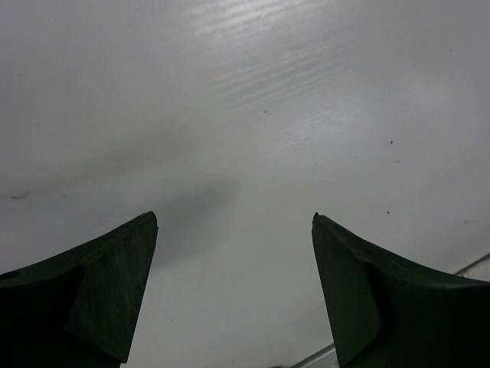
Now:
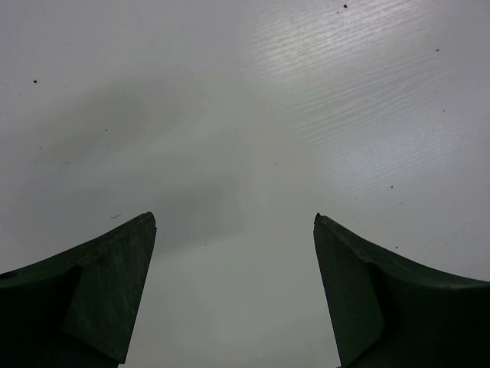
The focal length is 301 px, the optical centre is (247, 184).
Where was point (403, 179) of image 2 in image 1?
[403, 132]
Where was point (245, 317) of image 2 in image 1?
[219, 314]
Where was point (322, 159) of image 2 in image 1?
[322, 104]
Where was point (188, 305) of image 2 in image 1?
[144, 312]
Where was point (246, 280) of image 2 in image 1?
[221, 269]
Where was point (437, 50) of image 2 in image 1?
out of view
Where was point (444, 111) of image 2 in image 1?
[452, 49]
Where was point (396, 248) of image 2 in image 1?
[388, 215]
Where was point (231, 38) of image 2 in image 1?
out of view
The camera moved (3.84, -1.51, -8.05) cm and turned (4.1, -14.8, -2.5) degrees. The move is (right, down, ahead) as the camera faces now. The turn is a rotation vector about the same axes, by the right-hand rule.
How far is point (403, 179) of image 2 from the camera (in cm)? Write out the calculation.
In image 1: (403, 132)
Lens distortion: small
Corrected for the turn = (403, 132) rotated by (-4.1, 14.8, 2.5) degrees = (520, 156)
Shift in x = 520 − 403 = 117 px
Pixels from centre = 520 − 247 = 273 px
Depth = (focal length × move right − pixels from centre × move ahead) ÷ shift = (301 × 3.84 − 273 × (-8.05)) ÷ 117 = (1155.84 − (-2197.65)) ÷ 117 = 3353.49 ÷ 117 = 28.7 cm
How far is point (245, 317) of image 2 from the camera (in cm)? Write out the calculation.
In image 1: (219, 314)
Lens distortion: small
Corrected for the turn = (219, 314) rotated by (-4.1, 14.8, 2.5) degrees = (291, 342)
Shift in x = 291 − 245 = 46 px
Pixels from centre = 291 − 247 = 44 px
Depth = (focal length × move right − pixels from centre × move ahead) ÷ shift = (301 × 3.84 − 44 × (-8.05)) ÷ 46 = (1155.84 − (-354.2)) ÷ 46 = 1510.04 ÷ 46 = 32.8 cm
